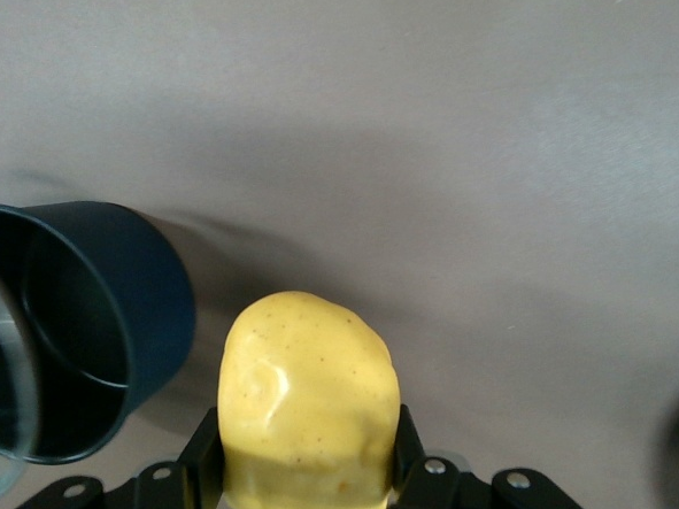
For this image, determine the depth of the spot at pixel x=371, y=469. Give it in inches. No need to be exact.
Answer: 5 in
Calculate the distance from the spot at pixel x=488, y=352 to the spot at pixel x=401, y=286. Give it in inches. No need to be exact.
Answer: 3 in
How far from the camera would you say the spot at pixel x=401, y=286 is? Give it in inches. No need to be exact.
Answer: 12 in
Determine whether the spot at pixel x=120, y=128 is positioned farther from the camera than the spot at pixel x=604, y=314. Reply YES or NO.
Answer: YES
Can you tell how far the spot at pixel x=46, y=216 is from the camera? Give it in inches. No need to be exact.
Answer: 10 in
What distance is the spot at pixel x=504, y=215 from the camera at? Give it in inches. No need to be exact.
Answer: 11 in
